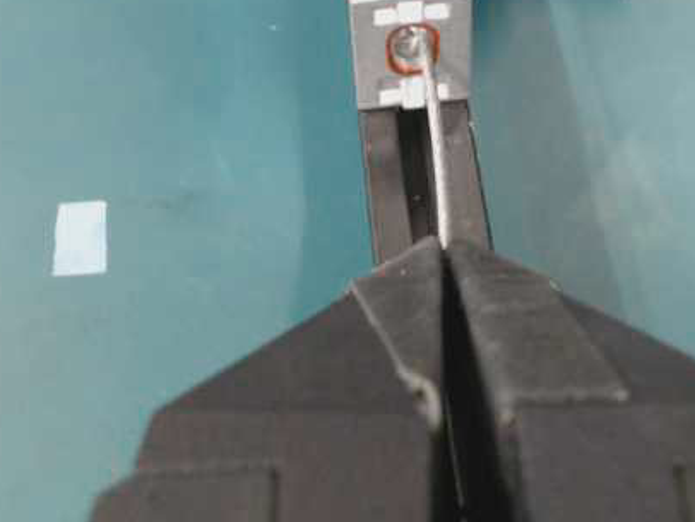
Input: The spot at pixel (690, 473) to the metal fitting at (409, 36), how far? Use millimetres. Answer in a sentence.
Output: I'd say 118 mm.
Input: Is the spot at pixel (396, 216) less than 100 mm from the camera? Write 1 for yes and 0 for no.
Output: 0
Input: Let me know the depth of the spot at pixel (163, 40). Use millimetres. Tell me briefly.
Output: Approximately 259 mm.
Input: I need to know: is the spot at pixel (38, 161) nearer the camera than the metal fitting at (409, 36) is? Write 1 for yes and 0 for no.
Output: 0
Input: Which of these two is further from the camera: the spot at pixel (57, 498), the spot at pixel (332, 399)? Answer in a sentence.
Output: The spot at pixel (57, 498) is deeper.
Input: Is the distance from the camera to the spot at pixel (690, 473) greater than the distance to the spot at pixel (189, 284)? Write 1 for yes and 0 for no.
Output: 0
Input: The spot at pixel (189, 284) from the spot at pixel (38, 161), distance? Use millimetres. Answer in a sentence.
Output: My estimate is 48 mm.
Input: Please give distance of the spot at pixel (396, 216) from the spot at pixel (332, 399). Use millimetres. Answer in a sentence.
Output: I'd say 103 mm.
